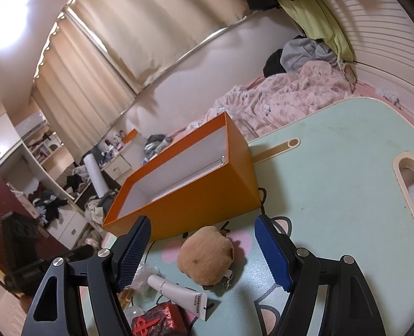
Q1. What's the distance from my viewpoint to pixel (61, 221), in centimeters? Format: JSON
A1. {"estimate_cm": 139}

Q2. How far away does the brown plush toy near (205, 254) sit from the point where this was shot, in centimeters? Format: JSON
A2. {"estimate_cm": 13}

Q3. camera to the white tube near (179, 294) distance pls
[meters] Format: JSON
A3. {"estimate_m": 0.13}

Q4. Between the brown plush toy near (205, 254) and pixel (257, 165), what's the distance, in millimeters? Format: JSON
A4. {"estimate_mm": 144}

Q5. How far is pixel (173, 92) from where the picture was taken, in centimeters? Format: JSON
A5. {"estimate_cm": 147}

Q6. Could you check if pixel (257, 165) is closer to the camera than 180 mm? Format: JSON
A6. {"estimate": false}

